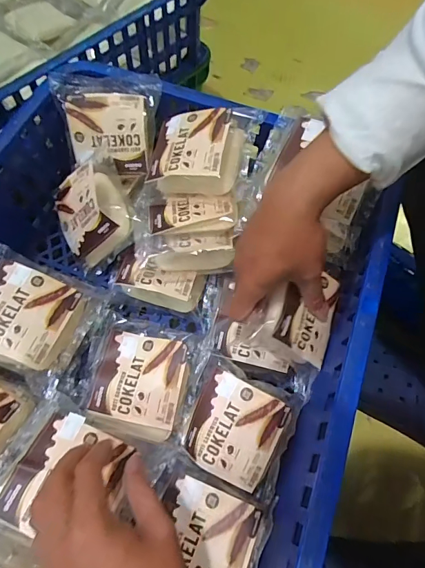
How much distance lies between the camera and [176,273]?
44.7 centimetres

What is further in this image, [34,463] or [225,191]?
[225,191]

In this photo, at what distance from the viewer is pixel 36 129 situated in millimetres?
464

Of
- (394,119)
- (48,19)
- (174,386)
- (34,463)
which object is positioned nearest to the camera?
(394,119)

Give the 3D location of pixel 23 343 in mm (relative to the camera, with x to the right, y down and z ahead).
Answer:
(-182, 57, 377)

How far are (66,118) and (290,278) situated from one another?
324 mm

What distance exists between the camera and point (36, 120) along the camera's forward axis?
1.500 feet

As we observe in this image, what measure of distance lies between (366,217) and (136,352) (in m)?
0.277

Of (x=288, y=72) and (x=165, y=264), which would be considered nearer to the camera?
(x=165, y=264)

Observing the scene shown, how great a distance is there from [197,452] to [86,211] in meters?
0.278

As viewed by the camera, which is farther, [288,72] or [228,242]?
[288,72]

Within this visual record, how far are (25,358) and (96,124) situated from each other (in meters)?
0.271

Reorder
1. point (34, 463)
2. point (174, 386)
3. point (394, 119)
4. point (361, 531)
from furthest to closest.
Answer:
point (361, 531)
point (174, 386)
point (34, 463)
point (394, 119)

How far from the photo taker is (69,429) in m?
0.345

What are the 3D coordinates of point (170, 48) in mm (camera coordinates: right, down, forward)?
(-65, -367, 607)

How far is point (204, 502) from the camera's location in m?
0.358

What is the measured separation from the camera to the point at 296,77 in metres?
0.911

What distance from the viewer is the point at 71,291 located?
0.414 m

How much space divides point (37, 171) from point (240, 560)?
47.4 cm

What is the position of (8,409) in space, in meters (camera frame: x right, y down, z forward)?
(-0.192, 0.118, 0.368)

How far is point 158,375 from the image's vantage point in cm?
40.2

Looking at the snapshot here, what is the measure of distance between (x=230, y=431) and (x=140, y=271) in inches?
7.70

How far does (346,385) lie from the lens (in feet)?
1.058
